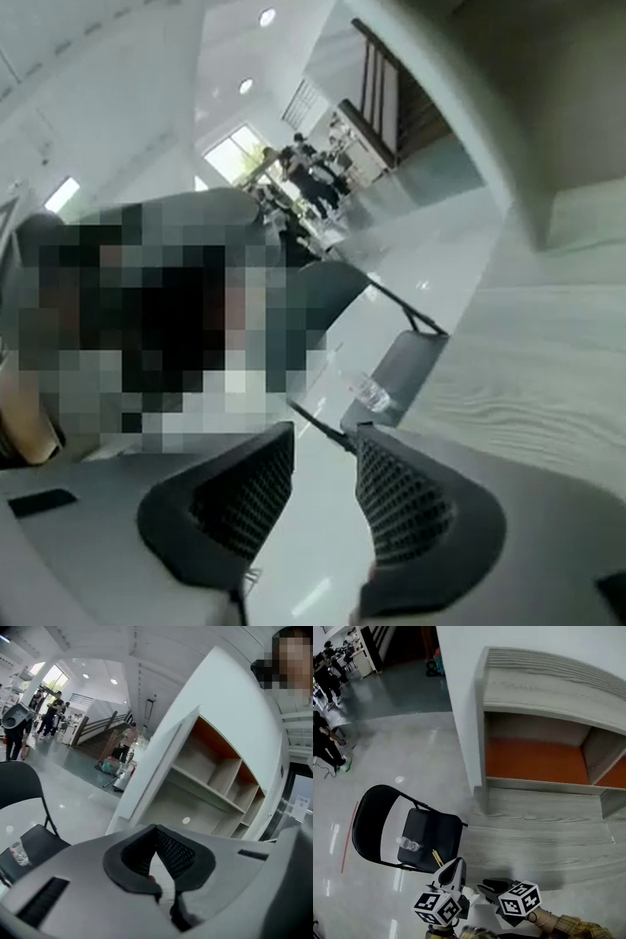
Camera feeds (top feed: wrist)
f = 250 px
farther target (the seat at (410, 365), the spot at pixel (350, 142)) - The spot at pixel (350, 142)
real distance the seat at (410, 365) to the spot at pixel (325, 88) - 438 cm
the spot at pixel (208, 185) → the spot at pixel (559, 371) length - 415 cm
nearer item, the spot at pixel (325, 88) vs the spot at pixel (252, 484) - The spot at pixel (252, 484)
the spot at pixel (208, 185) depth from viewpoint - 338 cm
